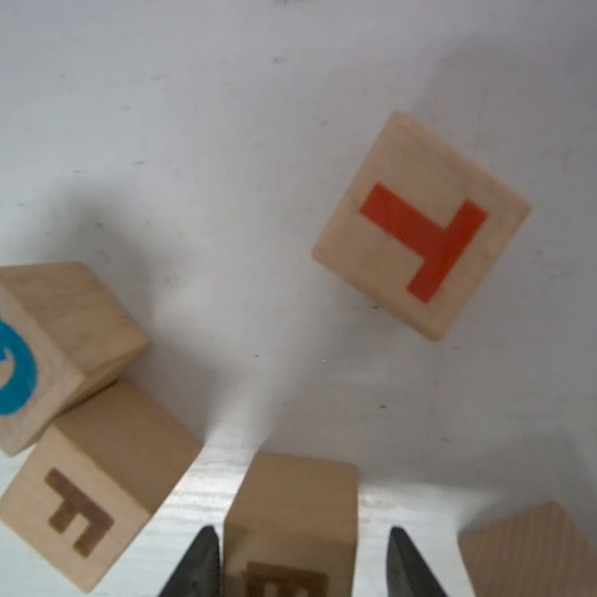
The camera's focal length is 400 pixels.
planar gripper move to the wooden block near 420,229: Right: 2.1 centimetres, up: 7.0 centimetres
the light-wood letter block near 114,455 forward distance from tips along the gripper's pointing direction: 0.8 centimetres
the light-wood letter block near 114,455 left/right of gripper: Left
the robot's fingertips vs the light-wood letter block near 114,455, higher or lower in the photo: Lower
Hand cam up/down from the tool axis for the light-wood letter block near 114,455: Up
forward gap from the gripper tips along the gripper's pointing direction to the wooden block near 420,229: 1.0 centimetres
